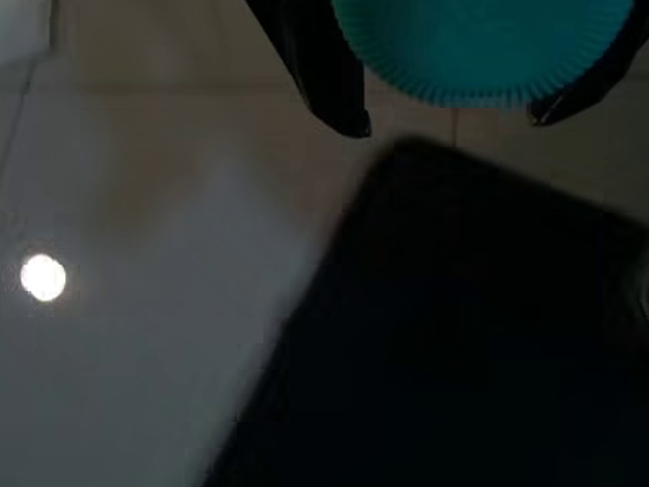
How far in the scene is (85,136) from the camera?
0.845 meters

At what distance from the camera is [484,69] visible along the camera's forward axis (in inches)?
2.94

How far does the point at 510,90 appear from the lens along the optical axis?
0.077m

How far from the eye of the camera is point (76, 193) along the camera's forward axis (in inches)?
32.77

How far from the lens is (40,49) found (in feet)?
2.980

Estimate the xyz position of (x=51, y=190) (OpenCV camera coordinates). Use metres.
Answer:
(-0.339, -0.069, 0.845)

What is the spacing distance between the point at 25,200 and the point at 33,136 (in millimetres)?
86

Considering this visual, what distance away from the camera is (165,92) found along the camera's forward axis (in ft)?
2.690

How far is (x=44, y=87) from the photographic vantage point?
88.7 centimetres

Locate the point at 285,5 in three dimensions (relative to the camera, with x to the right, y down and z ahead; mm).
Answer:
(-5, -29, 78)

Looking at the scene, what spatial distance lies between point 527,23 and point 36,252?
2.783ft

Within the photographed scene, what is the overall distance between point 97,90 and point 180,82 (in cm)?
11.9

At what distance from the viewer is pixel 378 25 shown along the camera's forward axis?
7.2 cm

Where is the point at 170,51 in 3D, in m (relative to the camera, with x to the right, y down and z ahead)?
(-0.194, -0.246, 0.833)

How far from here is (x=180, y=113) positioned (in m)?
0.805
